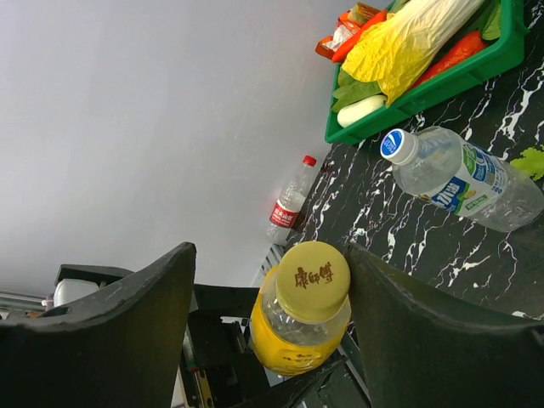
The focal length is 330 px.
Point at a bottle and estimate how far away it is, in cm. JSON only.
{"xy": [439, 167], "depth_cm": 30.0}
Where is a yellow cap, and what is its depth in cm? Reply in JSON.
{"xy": [312, 285], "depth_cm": 13.5}
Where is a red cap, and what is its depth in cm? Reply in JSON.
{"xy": [308, 161], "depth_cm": 81.2}
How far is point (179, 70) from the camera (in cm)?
69.3
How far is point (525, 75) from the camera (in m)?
0.42
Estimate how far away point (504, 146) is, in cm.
41.8
